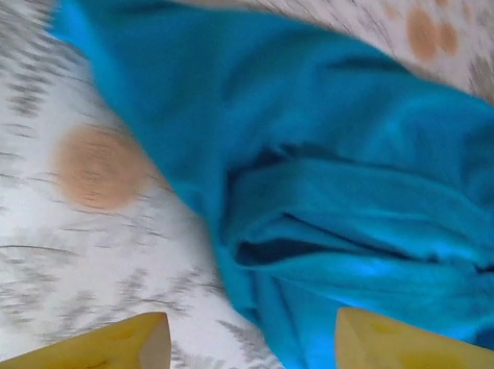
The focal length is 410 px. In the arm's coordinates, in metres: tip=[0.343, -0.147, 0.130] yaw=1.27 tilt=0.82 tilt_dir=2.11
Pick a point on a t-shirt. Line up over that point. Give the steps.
T-shirt: pixel (356, 201)
Spot straight below the gripper: (110, 284)
Error right in the image ≈ 0.105 m
Error up in the image ≈ 0.037 m
Image right, in the arm's axes = (cos(yaw), sin(yaw)) = (cos(1.27), sin(1.27)) = (0.296, 0.955)
Image up, in the arm's axes = (-sin(yaw), cos(yaw)) = (-0.955, 0.296)
Move = error right × image right + error up × image up = 0.105 × (0.296, 0.955) + 0.037 × (-0.955, 0.296) = (-0.004, 0.111) m
New position = tip + move = (0.343, -0.147) + (-0.004, 0.111) = (0.339, -0.036) m
Distance to move = √((-0.004)² + 0.111²) = 0.111 m
Lined up to begin with (within 0.02 m)? 0.111 ≥ 0.02, so no
